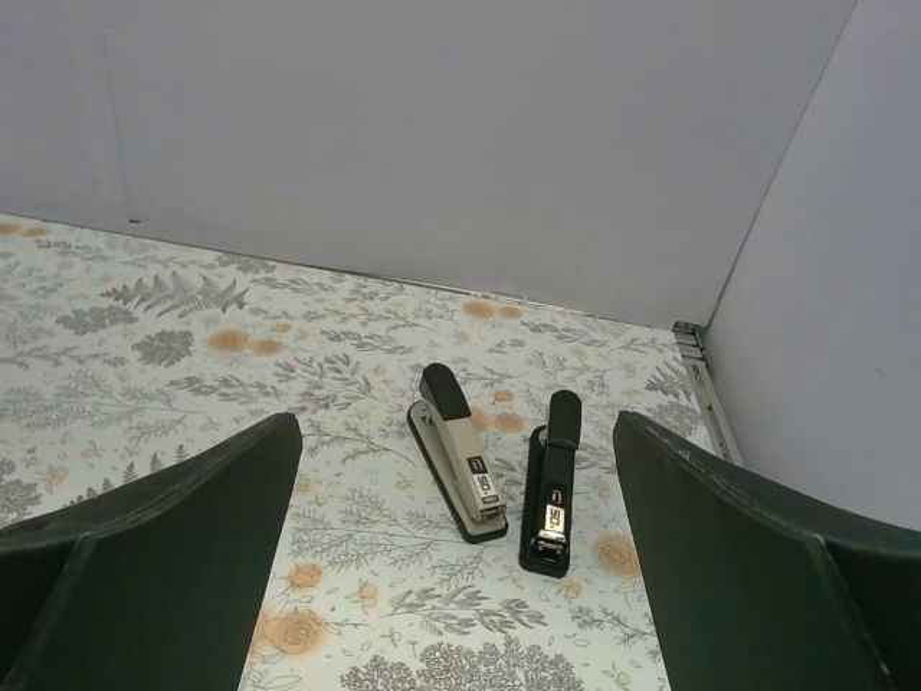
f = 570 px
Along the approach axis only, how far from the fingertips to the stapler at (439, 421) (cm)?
17.5cm.
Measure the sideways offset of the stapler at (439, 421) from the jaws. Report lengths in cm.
Left: 1.7cm.
